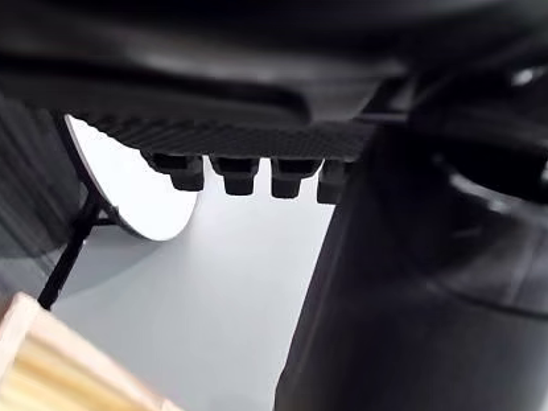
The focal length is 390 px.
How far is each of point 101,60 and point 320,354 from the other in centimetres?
4.8

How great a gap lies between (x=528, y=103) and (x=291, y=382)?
54 mm

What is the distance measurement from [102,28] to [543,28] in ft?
0.156

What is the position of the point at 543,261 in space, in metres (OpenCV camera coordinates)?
(0.030, 0.006, 0.044)

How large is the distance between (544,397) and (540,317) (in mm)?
14

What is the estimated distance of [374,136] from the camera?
0.188ft

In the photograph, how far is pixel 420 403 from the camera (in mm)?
49

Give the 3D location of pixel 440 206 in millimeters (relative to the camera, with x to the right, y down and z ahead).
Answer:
(20, 0, 47)

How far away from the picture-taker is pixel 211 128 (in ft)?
0.241

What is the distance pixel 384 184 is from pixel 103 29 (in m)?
0.037

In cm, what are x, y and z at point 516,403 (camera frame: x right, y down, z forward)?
(3.1, 2.5, 4.8)

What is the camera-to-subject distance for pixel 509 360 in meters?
0.046

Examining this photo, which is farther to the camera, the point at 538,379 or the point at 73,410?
the point at 73,410

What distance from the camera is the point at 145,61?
4.8 cm

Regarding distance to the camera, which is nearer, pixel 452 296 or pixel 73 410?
pixel 452 296

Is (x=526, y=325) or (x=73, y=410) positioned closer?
(x=526, y=325)

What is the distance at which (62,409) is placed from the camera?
0.827 ft

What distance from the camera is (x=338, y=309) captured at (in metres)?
0.054

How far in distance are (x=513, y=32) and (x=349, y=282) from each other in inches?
1.34

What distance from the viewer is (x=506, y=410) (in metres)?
0.049

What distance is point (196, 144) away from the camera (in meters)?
0.080
